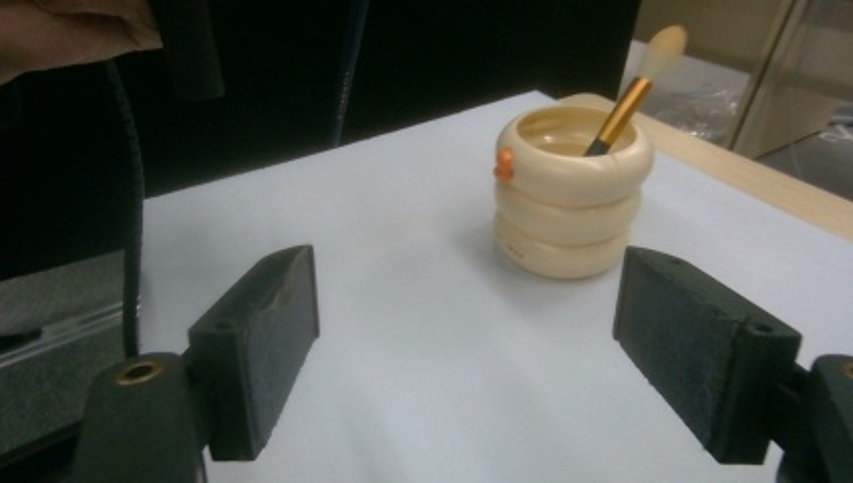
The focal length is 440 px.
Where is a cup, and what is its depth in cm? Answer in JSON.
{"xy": [566, 194], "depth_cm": 27.1}
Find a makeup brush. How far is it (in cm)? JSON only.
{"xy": [664, 49], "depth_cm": 27.4}
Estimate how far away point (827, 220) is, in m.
0.39
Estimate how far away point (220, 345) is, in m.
0.07
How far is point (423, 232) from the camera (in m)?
0.38
